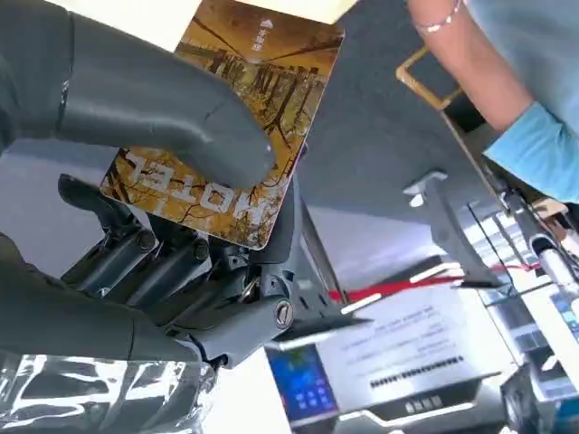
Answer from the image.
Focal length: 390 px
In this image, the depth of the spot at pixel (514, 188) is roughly 78 in.
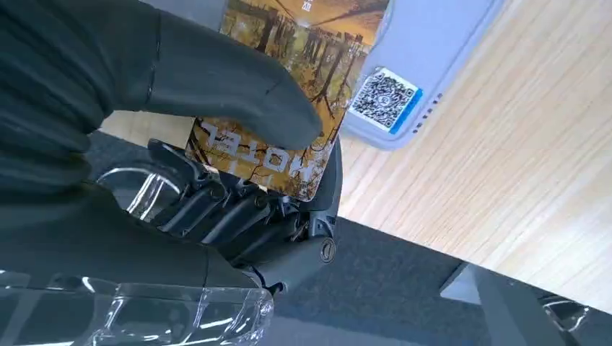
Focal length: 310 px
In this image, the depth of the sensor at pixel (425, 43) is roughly 5 in.
